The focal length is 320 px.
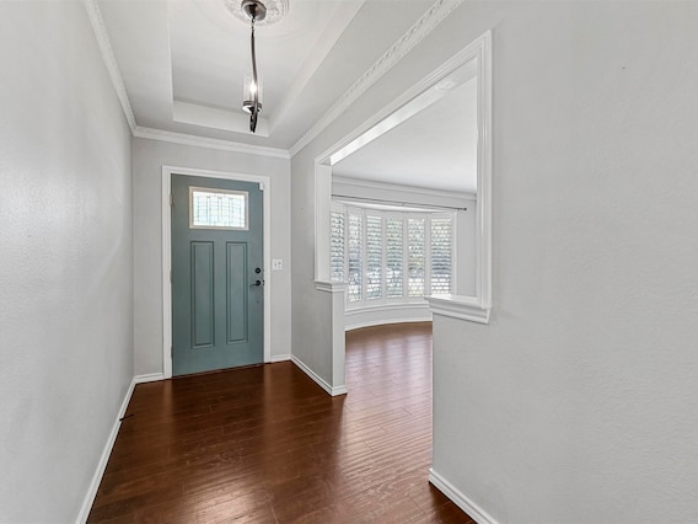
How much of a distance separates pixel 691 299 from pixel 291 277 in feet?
10.9

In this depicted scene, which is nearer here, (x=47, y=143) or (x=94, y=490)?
(x=47, y=143)

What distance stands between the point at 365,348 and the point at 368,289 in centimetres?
161

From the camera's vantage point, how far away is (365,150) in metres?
3.97

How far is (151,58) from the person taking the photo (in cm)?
206

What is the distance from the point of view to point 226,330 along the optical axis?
3.53 meters

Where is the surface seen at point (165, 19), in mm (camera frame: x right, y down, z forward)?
(-989, -1304, 1731)

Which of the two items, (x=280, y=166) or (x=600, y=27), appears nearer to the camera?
(x=600, y=27)

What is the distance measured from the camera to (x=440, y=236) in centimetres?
659

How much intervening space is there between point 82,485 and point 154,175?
8.69 feet

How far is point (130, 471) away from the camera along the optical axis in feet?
6.04

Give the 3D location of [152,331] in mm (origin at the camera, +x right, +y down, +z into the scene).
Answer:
(-1959, 693, 3211)

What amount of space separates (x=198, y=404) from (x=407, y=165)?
150 inches

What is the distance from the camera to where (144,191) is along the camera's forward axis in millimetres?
3166

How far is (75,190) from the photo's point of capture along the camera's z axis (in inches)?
55.7

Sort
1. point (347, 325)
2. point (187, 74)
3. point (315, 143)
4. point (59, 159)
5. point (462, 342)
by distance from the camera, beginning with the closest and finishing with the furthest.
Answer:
point (59, 159) → point (462, 342) → point (187, 74) → point (315, 143) → point (347, 325)

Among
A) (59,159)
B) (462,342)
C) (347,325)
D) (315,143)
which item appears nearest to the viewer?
(59,159)

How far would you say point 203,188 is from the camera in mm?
3406

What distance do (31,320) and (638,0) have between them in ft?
6.86

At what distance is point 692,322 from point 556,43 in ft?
3.35

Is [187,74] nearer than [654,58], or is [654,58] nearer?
[654,58]

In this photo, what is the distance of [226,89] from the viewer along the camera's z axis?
282cm

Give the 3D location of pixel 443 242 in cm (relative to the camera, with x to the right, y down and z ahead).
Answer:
(190, -38, 661)
